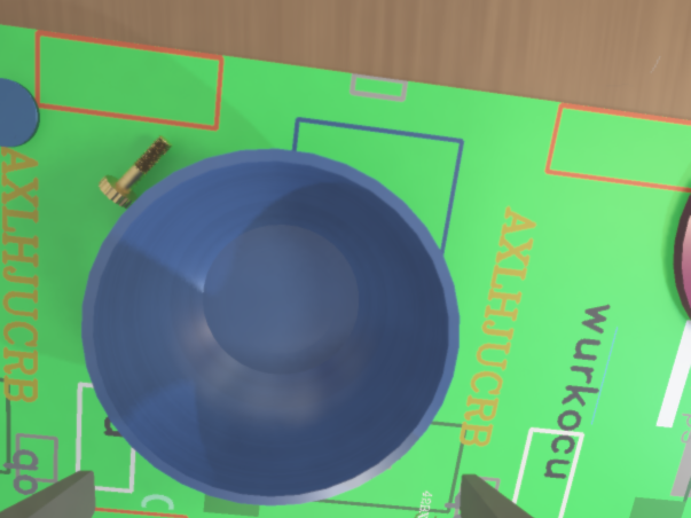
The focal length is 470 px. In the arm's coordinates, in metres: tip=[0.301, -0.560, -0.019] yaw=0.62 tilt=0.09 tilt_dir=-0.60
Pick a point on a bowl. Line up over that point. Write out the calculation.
Bowl: at (271, 327)
Going straight down, the gripper lands at: (278, 482)
Offset right in the picture ~ -0.004 m
Offset up in the picture ~ 0.039 m
Picture right, in the arm's axes = (cos(yaw), sin(yaw)) = (cos(0.62), sin(0.62)) = (0.814, 0.581)
Picture up, in the arm's axes = (-sin(yaw), cos(yaw)) = (-0.581, 0.814)
Move = offset right * picture right + offset up * picture up = -0.004 * (0.814, 0.581) + 0.039 * (-0.581, 0.814) = (-0.026, 0.029) m
New position = tip + move = (0.301, -0.560) + (-0.026, 0.029) = (0.275, -0.531) m
Length of the move = sqrt((-0.026)**2 + 0.029**2) = 0.039 m
Lined up already (within 0.02 m)? 0.039 >= 0.02, so no
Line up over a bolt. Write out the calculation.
Bolt: at (134, 174)
Going straight down, the gripper lands at: (278, 482)
Offset right in the picture ~ -0.045 m
Offset up in the picture ~ 0.090 m
Picture right, in the arm's axes = (cos(yaw), sin(yaw)) = (cos(0.62), sin(0.62)) = (0.814, 0.581)
Picture up, in the arm's axes = (-sin(yaw), cos(yaw)) = (-0.581, 0.814)
Move = offset right * picture right + offset up * picture up = -0.045 * (0.814, 0.581) + 0.090 * (-0.581, 0.814) = (-0.089, 0.047) m
New position = tip + move = (0.301, -0.560) + (-0.089, 0.047) = (0.212, -0.513) m
Length of the move = sqrt((-0.089)**2 + 0.047**2) = 0.101 m
Lined up already (within 0.02 m)? 0.101 >= 0.02, so no
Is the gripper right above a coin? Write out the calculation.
Coin: at (4, 112)
Going straight down, the gripper lands at: (278, 482)
Offset right in the picture ~ -0.086 m
Offset up in the picture ~ 0.108 m
Picture right, in the arm's axes = (cos(yaw), sin(yaw)) = (cos(0.62), sin(0.62)) = (0.814, 0.581)
Picture up, in the arm's axes = (-sin(yaw), cos(yaw)) = (-0.581, 0.814)
Move = offset right * picture right + offset up * picture up = -0.086 * (0.814, 0.581) + 0.108 * (-0.581, 0.814) = (-0.133, 0.038) m
New position = tip + move = (0.301, -0.560) + (-0.133, 0.038) = (0.168, -0.522) m
Length of the move = sqrt((-0.133)**2 + 0.038**2) = 0.138 m
Lined up (within 0.02 m)? 0.138 >= 0.02, so no
